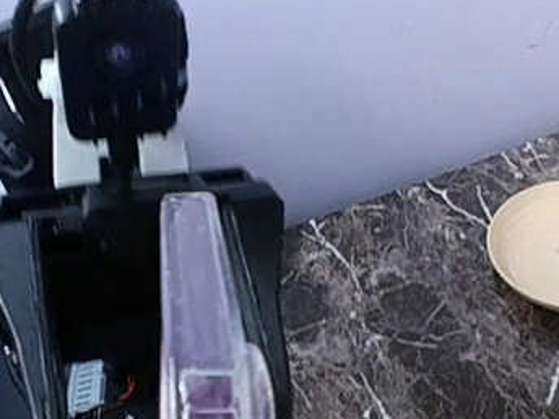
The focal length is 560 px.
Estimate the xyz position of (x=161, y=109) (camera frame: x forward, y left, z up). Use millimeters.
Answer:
(174, 38, 32)

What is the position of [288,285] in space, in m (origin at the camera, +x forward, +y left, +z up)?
(0.630, -0.011, -0.085)

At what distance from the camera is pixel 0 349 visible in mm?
657

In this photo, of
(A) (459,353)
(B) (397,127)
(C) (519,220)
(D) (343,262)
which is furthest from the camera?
(B) (397,127)

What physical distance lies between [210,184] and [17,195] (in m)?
0.073

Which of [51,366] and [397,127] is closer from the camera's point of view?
[51,366]

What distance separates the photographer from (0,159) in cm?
30.3

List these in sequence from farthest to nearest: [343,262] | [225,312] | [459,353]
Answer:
[343,262] → [459,353] → [225,312]

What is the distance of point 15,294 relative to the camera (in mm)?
148

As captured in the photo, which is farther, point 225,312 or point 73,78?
point 73,78

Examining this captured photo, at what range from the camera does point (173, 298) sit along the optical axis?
79mm

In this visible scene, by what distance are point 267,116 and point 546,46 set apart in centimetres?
42.1

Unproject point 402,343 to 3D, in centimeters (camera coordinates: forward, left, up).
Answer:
(51.6, -11.9, -12.7)

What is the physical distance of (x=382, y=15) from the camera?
0.656 metres

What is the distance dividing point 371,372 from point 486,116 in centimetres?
43.0

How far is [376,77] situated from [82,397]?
519mm

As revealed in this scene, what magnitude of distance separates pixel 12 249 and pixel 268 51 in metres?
0.535

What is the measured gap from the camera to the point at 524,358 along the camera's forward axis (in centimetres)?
45.8

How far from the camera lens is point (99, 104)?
16.5 cm

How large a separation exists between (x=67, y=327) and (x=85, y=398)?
40.9 cm

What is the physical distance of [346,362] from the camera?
514 mm

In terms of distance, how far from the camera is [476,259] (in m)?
0.576

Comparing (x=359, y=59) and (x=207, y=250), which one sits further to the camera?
(x=359, y=59)
